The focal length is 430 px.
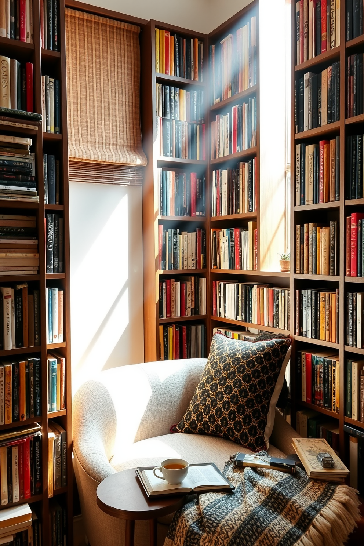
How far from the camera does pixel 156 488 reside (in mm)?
1316

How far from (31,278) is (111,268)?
31.4 inches

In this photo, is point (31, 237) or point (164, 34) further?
point (164, 34)

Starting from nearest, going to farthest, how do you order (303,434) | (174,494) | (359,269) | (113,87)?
(174,494) < (359,269) < (303,434) < (113,87)

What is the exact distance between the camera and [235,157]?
2439 millimetres

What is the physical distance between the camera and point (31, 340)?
1.76m

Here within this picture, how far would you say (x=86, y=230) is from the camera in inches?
95.0

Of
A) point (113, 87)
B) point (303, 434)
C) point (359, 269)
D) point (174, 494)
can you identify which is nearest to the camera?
point (174, 494)

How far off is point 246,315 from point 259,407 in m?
0.66

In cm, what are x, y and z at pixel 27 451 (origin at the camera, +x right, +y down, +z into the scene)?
(-63, 72, 174)

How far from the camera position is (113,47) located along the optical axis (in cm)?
243

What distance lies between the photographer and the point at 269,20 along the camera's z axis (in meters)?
2.29

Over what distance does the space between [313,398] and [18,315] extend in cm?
134

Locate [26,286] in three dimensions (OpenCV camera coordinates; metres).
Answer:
(-0.63, 0.06, 1.75)

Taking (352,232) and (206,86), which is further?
(206,86)

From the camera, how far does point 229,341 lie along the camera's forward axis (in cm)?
209

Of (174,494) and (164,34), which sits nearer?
(174,494)

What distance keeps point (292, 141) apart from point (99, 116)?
1.08 metres

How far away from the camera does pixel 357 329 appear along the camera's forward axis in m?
1.73

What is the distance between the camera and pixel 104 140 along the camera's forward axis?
2402 millimetres

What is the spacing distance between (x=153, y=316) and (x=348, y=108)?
1460mm

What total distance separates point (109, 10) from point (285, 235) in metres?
1.57

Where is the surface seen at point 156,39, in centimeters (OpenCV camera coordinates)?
(-15, -133, 245)
